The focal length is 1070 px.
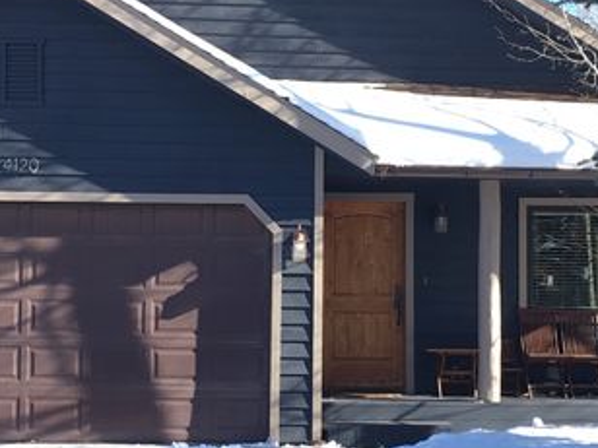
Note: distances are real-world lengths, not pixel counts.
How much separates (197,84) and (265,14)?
2465 millimetres

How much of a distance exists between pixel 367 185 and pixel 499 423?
3.05 m

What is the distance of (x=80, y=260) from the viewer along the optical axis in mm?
10474

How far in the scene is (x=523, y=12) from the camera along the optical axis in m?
12.5

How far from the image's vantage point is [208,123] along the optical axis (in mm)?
10478

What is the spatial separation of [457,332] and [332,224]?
1868 millimetres

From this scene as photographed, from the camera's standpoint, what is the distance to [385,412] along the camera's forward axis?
10.6 m

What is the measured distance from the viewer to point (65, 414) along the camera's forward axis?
10395 millimetres

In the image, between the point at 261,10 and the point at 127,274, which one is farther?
the point at 261,10

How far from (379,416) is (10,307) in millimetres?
3776

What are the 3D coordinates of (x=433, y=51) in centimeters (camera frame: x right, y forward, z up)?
(159, 1270, 204)

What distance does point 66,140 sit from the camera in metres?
10.4

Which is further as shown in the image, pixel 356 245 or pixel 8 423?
pixel 356 245

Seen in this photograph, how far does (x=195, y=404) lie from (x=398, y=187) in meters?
3.52

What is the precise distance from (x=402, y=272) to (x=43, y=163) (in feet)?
13.9

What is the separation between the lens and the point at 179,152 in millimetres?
10480

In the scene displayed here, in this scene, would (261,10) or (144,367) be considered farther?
(261,10)

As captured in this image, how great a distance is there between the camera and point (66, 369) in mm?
10400

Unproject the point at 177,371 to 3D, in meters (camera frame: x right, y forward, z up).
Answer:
(-1.19, 10.47, -1.45)

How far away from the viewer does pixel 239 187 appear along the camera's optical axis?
34.4ft

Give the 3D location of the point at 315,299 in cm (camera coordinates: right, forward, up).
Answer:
(16, 1046, -74)
